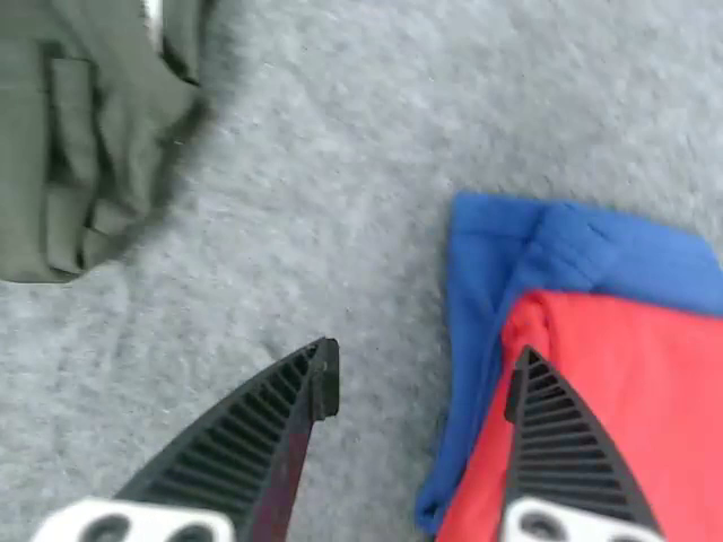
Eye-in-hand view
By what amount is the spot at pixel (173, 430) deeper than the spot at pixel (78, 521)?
That's about 14.5cm.
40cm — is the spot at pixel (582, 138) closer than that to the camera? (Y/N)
Y
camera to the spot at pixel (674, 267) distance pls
23.6cm.
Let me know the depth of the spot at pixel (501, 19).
Its depth is about 24.2cm.
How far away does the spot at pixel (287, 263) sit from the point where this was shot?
22.3cm.
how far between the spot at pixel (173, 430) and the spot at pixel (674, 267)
Roughly 23.5cm.
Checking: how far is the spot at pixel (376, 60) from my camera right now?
Around 22.9cm.
